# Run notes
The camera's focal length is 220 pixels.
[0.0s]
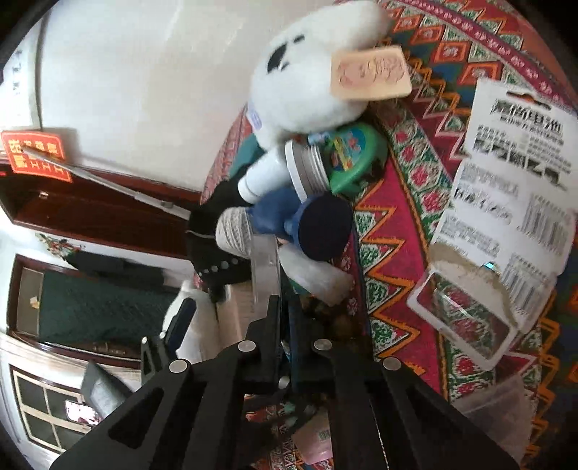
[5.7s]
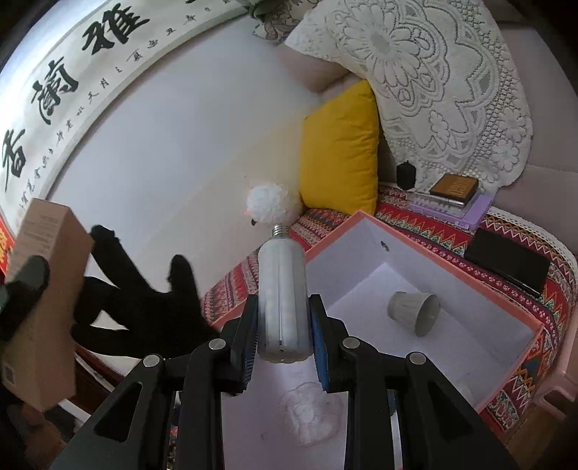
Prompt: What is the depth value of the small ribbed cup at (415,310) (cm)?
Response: 23.5

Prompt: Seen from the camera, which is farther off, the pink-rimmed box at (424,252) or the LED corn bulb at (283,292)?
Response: pink-rimmed box

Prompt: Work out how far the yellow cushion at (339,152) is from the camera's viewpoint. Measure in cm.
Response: 56.3

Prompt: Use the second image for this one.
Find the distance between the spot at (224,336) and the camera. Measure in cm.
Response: 8.4

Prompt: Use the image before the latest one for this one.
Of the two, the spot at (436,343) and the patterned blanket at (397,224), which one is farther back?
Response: patterned blanket at (397,224)

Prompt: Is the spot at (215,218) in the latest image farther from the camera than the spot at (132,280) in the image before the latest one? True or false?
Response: False.

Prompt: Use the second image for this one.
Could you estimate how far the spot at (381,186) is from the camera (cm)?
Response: 60.9

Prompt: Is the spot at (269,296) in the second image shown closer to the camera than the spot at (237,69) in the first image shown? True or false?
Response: True.

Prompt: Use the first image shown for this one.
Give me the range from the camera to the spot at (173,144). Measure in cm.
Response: 66.8

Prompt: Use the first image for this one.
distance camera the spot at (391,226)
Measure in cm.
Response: 15.3

